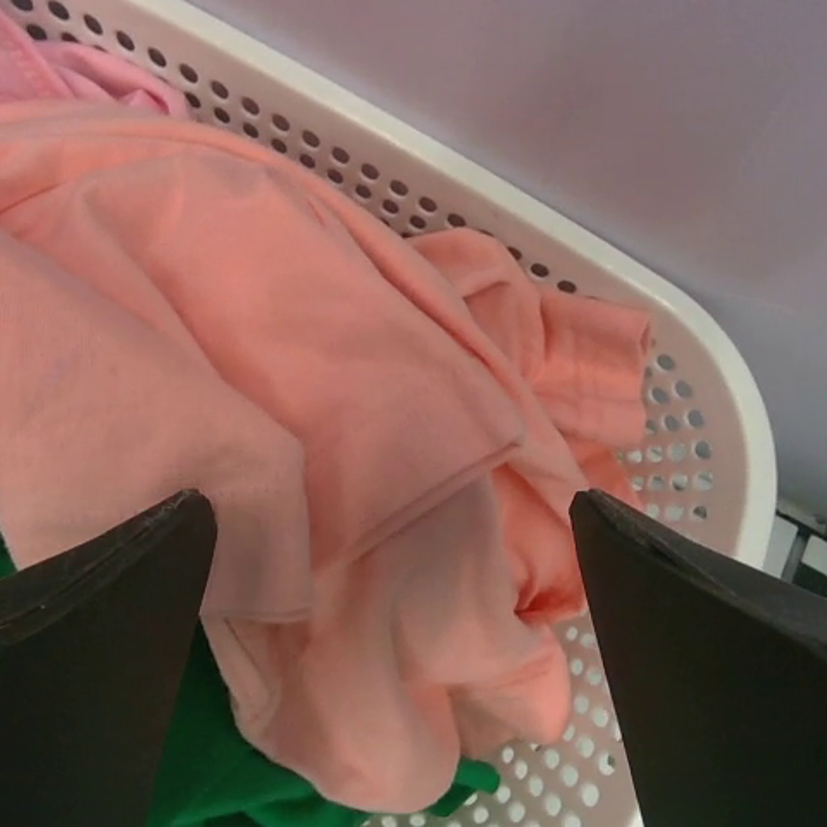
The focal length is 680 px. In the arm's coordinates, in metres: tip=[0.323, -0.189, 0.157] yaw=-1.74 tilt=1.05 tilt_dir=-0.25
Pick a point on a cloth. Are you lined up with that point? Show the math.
Cloth: at (388, 435)
Where the gripper would land, going straight down: (378, 509)
Error right in the image ≈ 0.003 m
Error up in the image ≈ 0.019 m
Image right, in the arm's axes = (cos(yaw), sin(yaw)) = (cos(-1.74), sin(-1.74)) = (-0.168, -0.986)
Image up, in the arm's axes = (-sin(yaw), cos(yaw)) = (0.986, -0.168)
Move = error right * image right + error up * image up = 0.003 * (-0.168, -0.986) + 0.019 * (0.986, -0.168) = (0.018, -0.006) m
Goal = tip + move = (0.323, -0.189) + (0.018, -0.006) = (0.341, -0.195) m
Length of the move = sqrt(0.018^2 + (-0.006)^2) = 0.019 m
Lined up (within 0.02 m)? 0.019 < 0.02, so yes
